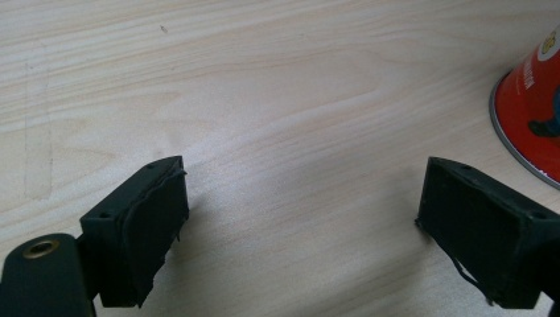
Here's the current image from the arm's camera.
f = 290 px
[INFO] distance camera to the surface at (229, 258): 9.5 centimetres
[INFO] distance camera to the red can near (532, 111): 10.2 centimetres
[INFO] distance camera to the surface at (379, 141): 11.6 centimetres
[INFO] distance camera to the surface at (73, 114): 12.3 centimetres
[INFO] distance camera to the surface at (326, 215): 10.2 centimetres
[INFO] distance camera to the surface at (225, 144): 11.6 centimetres
